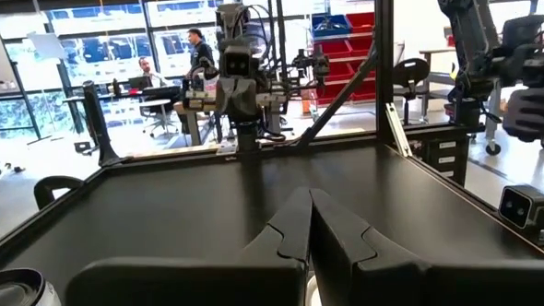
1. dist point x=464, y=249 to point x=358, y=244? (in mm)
A straight line from point x=464, y=249 to point x=358, y=244 would be 346 mm long.
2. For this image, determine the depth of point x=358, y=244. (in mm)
From the lens, point x=358, y=244 is about 65 mm away.
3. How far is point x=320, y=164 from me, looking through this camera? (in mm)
The estimated depth of point x=320, y=164 from the camera is 636 mm.
